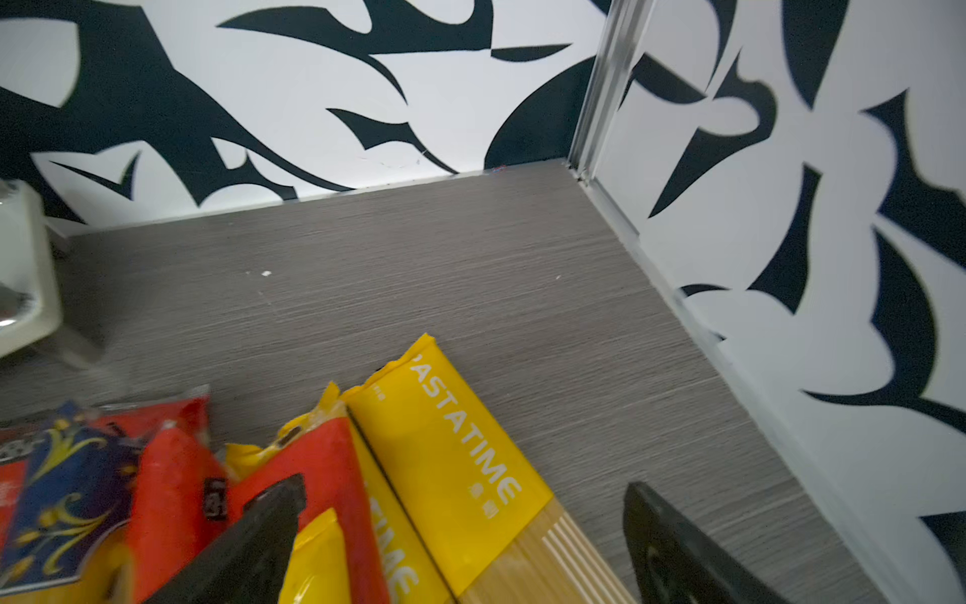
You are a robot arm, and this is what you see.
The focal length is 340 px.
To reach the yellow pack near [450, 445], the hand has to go left.
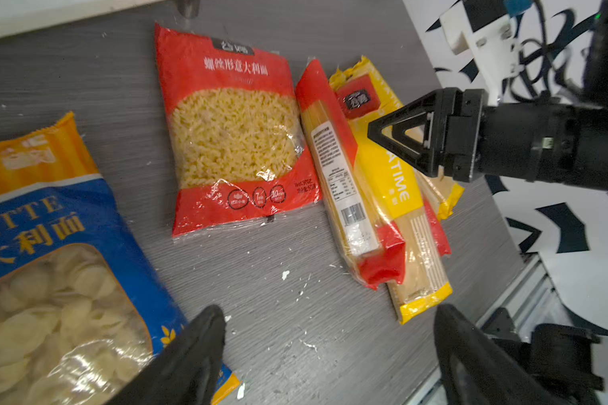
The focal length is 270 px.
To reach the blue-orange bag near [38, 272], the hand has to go left.
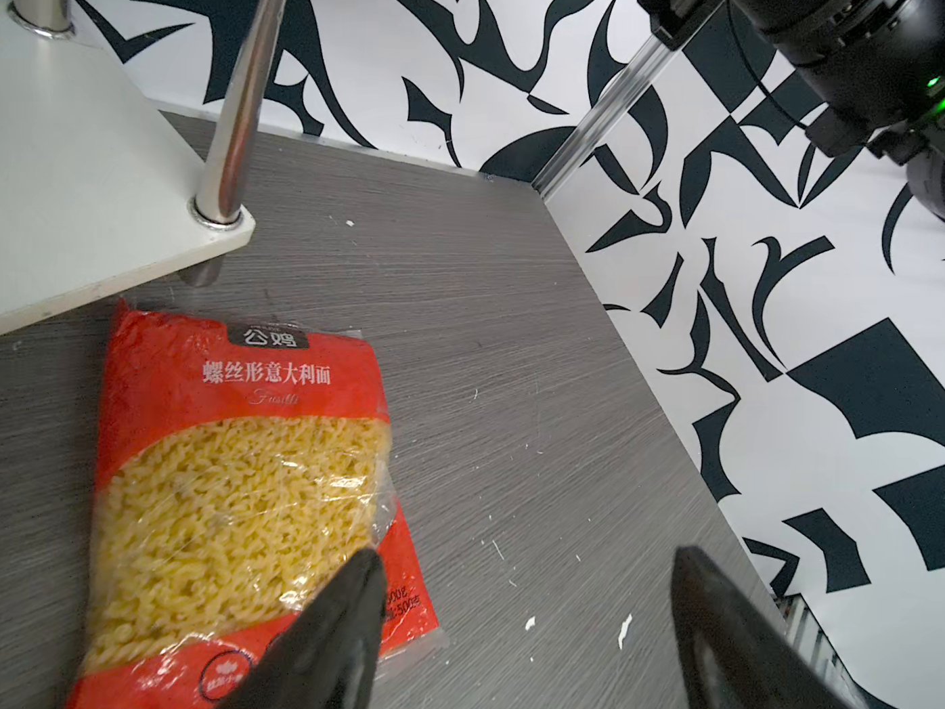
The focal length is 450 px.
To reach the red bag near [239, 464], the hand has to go left.
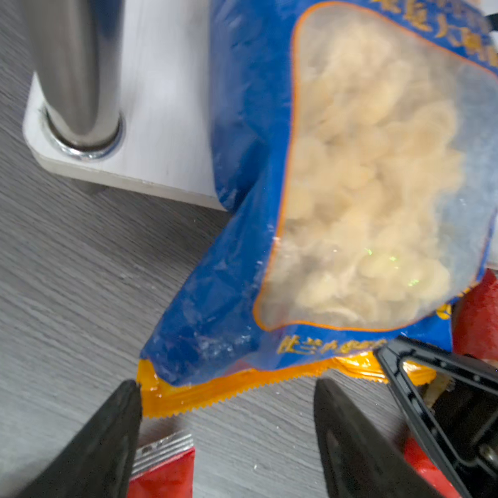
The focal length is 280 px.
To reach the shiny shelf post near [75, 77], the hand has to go left.
